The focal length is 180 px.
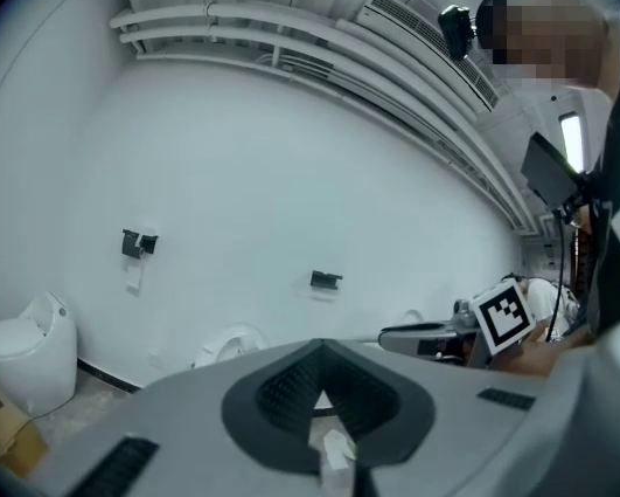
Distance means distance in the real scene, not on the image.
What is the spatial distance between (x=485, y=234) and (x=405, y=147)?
5.779ft

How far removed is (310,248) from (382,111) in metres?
1.471

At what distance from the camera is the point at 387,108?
51.22 inches

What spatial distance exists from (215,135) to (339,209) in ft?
3.223

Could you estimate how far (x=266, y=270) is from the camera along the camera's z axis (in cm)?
103.9

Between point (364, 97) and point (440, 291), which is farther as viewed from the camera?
point (440, 291)

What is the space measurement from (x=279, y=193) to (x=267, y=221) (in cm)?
19.6

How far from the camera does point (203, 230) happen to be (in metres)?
0.953

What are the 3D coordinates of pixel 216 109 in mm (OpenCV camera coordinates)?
(-672, -976, 992)

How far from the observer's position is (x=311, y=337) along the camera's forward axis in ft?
3.527

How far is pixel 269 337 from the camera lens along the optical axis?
3.304 ft

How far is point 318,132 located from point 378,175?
59.0cm

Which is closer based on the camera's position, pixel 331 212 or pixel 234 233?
pixel 234 233

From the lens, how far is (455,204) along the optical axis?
5.321 feet

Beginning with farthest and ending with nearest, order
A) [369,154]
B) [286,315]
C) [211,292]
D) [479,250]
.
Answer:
[479,250]
[369,154]
[286,315]
[211,292]

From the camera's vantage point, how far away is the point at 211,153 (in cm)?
98.2

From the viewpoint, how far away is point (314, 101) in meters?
1.208

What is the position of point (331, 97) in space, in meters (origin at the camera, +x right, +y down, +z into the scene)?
(0.158, -1.310, 1.255)

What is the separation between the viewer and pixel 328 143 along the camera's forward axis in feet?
3.985

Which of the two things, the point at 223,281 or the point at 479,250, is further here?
the point at 479,250

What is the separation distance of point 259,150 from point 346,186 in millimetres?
646

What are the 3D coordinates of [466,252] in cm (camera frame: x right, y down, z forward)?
(181.8, 3.0, 161.1)

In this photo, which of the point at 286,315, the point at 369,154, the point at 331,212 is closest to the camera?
the point at 286,315
